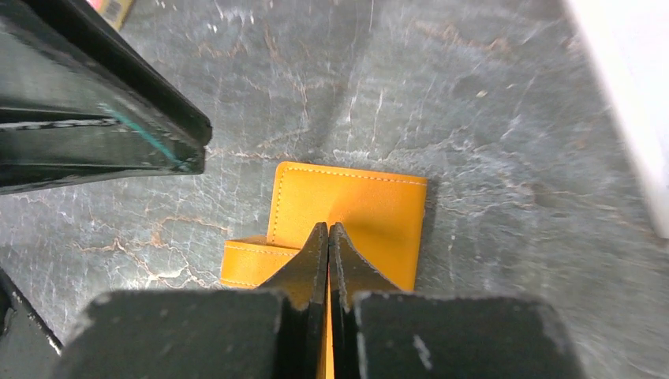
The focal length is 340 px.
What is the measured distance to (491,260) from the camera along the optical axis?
0.149m

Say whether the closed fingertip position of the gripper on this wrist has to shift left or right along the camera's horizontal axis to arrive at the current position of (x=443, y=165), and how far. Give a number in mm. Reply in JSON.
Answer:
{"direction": "right", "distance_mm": 54}

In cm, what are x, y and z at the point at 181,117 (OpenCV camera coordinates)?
(-6.6, -3.2, 14.9)

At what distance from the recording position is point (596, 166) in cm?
13.5

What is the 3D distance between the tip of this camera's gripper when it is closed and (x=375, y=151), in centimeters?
5.0

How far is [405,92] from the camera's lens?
169 millimetres

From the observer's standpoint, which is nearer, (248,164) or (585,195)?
(585,195)

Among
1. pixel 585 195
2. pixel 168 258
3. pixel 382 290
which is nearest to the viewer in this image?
pixel 382 290

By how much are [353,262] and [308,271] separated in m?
0.014

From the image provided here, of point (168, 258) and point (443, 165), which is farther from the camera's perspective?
point (168, 258)

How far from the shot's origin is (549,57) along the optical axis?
0.470ft

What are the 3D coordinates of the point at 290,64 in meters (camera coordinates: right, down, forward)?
(-0.025, -0.074, 0.200)

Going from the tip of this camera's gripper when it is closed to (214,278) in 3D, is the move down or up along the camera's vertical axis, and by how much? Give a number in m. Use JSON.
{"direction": "down", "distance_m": 0.039}

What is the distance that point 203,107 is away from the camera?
228mm

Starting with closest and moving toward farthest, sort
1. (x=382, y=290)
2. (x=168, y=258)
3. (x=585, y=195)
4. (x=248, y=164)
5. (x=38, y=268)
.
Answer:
(x=382, y=290)
(x=585, y=195)
(x=248, y=164)
(x=168, y=258)
(x=38, y=268)

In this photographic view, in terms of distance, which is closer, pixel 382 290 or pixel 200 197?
pixel 382 290

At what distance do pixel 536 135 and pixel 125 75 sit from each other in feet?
0.571

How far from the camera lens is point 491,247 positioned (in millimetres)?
149

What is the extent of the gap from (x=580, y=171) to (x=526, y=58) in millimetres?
53

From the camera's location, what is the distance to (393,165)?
0.170m

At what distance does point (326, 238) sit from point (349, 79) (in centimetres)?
9.8

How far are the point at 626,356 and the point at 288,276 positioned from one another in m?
0.135

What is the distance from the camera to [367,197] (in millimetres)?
156

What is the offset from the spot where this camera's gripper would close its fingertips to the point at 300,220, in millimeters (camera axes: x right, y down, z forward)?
(-13, -3, 11)

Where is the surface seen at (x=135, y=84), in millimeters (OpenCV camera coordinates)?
(-83, -45, 142)

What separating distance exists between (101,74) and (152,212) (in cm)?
15.1

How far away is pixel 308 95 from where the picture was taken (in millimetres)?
194
